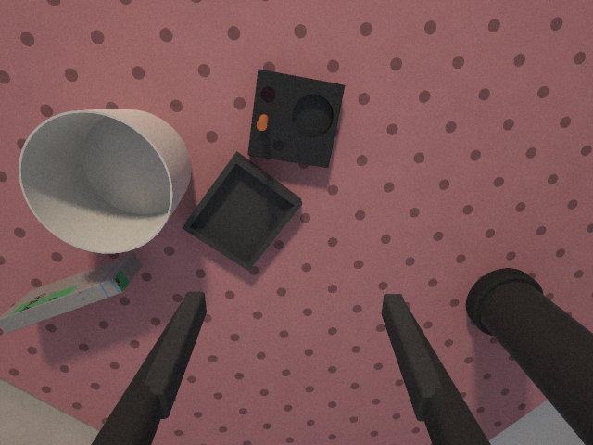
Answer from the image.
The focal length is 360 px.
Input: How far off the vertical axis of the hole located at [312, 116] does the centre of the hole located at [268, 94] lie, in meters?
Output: 0.047 m
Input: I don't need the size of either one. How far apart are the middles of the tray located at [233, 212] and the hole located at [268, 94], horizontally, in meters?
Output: 0.125 m
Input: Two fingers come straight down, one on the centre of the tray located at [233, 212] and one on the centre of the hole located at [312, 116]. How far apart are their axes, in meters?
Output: 0.125 m
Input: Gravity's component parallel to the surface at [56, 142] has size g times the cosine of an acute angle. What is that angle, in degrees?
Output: 3°
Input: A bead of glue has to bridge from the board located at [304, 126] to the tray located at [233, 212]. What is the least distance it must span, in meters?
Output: 0.007 m
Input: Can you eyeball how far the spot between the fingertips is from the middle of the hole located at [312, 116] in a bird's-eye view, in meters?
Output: 0.051 m
